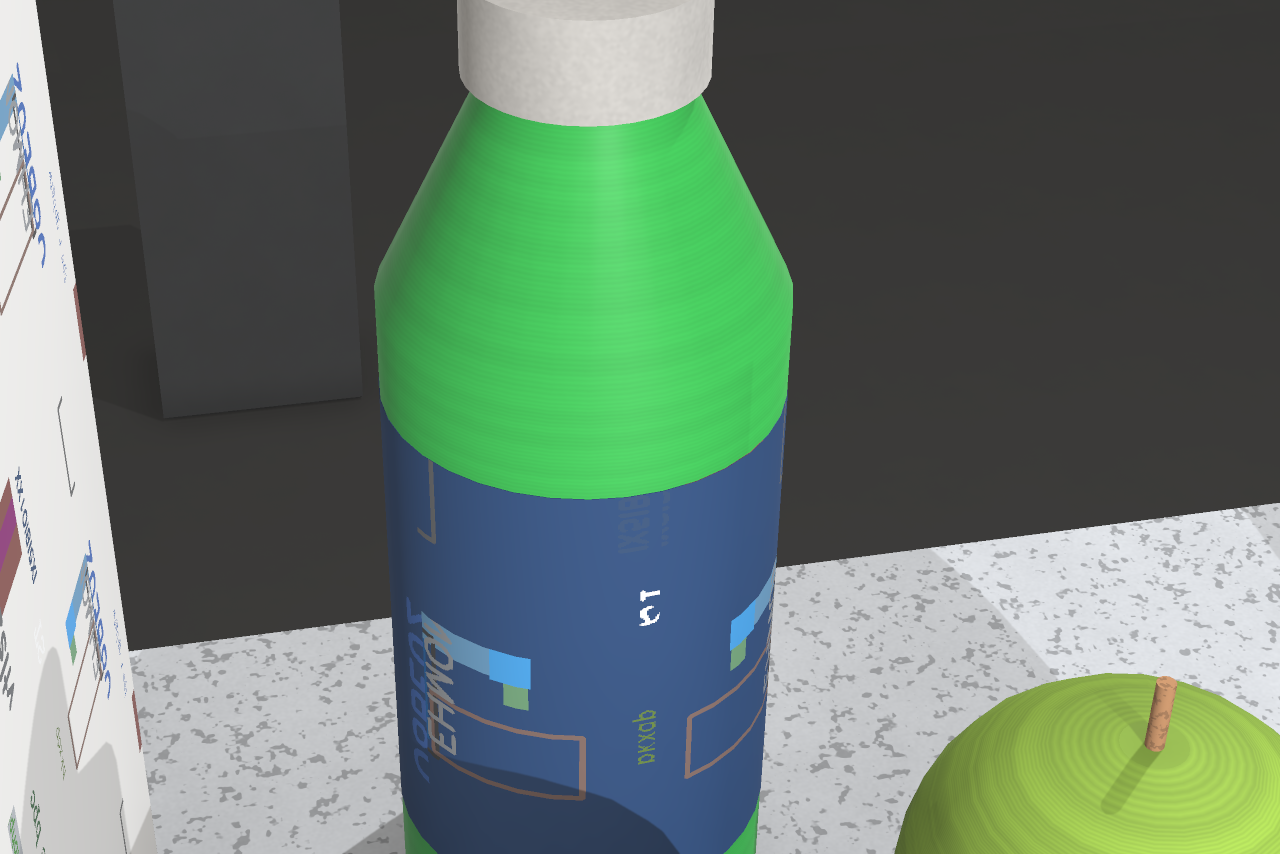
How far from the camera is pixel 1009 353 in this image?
2015mm

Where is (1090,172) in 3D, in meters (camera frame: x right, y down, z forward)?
(0.451, -0.255, 2.291)

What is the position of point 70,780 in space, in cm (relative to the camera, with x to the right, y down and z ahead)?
(-6.7, 4.2, 27.1)

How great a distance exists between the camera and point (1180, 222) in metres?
2.212

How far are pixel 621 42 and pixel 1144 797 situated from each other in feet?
0.362

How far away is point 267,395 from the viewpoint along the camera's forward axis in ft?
6.273

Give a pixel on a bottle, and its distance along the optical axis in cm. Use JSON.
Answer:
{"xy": [582, 446], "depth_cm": 27.1}

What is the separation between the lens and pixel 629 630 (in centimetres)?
28.8

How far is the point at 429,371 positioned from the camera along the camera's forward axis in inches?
10.75

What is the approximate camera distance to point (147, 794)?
1.051 ft

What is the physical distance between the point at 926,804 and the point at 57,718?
0.109 metres

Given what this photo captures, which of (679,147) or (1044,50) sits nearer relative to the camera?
(679,147)

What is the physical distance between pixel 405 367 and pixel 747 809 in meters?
0.090

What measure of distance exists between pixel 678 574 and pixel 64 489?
0.247 feet

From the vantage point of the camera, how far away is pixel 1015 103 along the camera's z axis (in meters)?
2.412

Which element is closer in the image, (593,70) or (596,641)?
(593,70)

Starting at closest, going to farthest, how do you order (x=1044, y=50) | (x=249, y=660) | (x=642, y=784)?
(x=642, y=784)
(x=249, y=660)
(x=1044, y=50)

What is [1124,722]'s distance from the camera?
0.941 ft
